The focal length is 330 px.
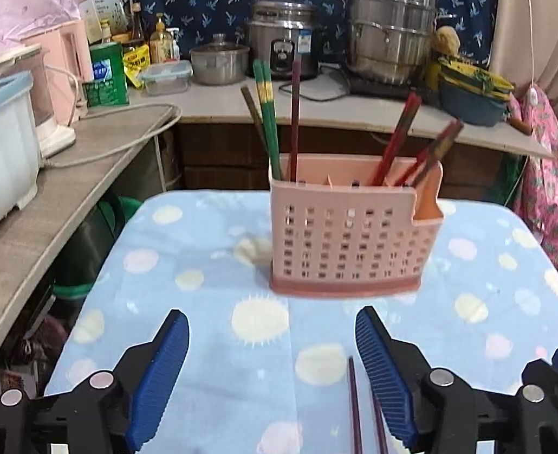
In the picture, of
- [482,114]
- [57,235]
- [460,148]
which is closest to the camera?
[57,235]

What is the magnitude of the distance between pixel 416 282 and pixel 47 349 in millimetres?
706

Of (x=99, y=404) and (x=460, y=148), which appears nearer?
(x=99, y=404)

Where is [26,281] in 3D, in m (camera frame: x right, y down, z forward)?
(-0.278, 0.061, 0.288)

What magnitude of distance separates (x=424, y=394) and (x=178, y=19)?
1413 millimetres

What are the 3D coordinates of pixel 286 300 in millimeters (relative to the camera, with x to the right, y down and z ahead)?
(9, 83, 369)

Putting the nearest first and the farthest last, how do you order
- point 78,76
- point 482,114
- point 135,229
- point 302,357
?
point 302,357, point 135,229, point 78,76, point 482,114

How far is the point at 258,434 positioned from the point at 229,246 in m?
0.25

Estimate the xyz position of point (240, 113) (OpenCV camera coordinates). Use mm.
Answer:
(-88, -263, 740)

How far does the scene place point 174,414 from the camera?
0.849 feet

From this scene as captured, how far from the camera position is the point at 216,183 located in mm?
973

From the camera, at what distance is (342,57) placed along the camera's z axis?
1.17 metres

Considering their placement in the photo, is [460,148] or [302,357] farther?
[460,148]

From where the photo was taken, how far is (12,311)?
261mm

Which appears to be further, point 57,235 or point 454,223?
point 454,223

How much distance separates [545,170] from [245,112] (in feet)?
3.10

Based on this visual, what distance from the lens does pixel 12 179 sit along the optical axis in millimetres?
336

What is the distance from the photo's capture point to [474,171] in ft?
2.93

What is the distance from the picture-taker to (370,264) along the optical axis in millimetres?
348

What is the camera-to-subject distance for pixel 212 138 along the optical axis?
2.896ft

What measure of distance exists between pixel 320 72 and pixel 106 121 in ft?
2.53

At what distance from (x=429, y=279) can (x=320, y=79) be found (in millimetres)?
841

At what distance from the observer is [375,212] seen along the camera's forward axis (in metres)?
0.30
